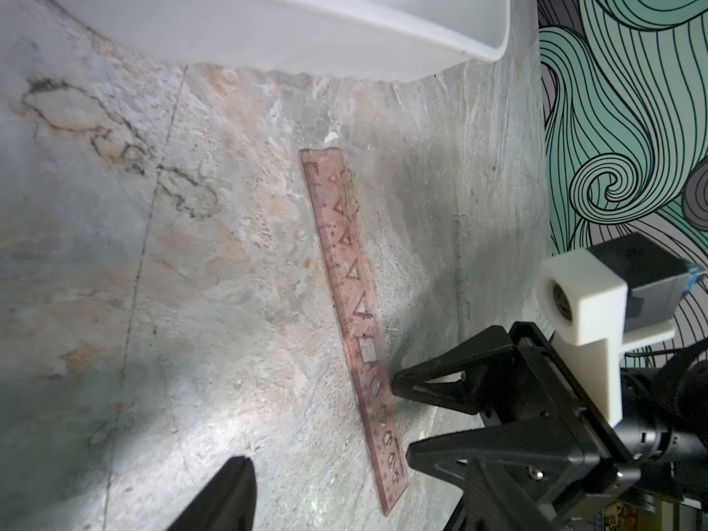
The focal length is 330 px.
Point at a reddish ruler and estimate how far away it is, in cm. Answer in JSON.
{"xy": [326, 173], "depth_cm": 17.4}
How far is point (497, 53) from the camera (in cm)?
18.2
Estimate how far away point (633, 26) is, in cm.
51.1
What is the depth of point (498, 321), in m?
0.38
